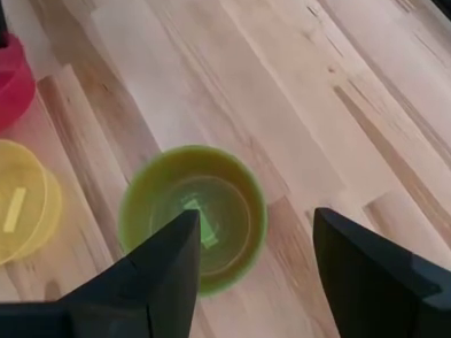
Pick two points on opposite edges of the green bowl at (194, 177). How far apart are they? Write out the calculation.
True size ≈ 12.7 cm
Opposite edges: (135, 178), (259, 249)
Size in the image = sqrt((259 - 135)^2 + (249 - 178)^2) = 143 px
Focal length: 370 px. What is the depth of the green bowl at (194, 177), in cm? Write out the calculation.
Distance = focal length * true size / size in the image = 370 * 12.7 / 143 = 32.9 cm
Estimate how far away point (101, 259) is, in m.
0.36
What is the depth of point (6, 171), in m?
0.39
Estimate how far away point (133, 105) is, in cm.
40.0
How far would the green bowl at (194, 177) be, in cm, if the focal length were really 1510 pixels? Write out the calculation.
Distance = focal length * true size / size in the image = 1510 * 12.7 / 143 = 134.1 cm
